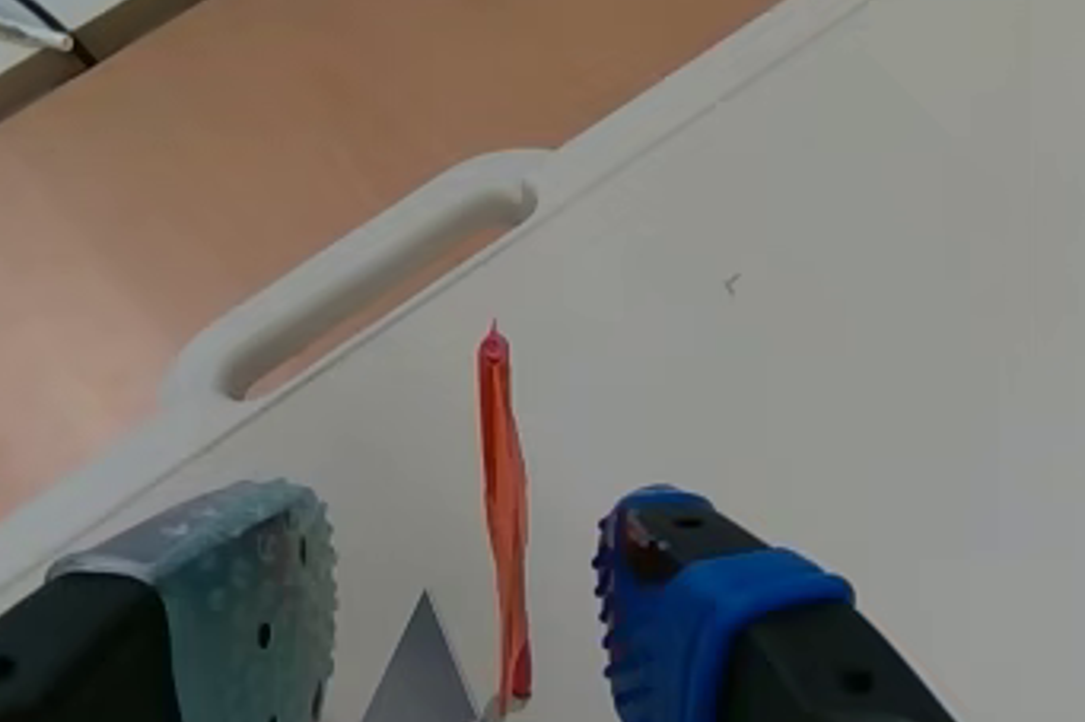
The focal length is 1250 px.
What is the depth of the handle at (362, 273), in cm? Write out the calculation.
Physical span ≈ 12.8 cm
Edges: (164, 397), (547, 158)
Span in pixels = sqrt((547 - 164)^2 + (397 - 158)^2) = 451 px
Distance from the camera = focal length * physical span / span in pixels = 1250 * 12.8 / 451 = 35.5 cm
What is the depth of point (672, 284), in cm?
33.4
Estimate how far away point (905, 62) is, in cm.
36.1
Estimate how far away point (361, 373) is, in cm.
32.9
